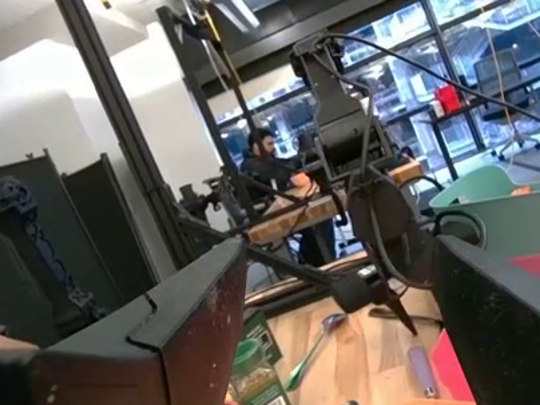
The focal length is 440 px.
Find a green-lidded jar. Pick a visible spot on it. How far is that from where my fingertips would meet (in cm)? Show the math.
Where the fingertips would meet: pixel (349, 261), depth ≈ 10.9 cm
Green-lidded jar: pixel (257, 385), depth ≈ 41.8 cm
Ahead = object depth - fingertip depth = 41.8 - 10.9 = 30.9 cm
Right of the fingertips ≈ -5.9 cm
Down from the fingertips ≈ 17.3 cm
Straight-line distance = √(ahead² + right² + down²) = √(30.9² + (-5.9)² + 17.3²) = 35.9 cm
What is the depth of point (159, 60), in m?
3.778
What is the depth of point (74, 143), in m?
3.570
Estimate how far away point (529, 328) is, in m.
0.068
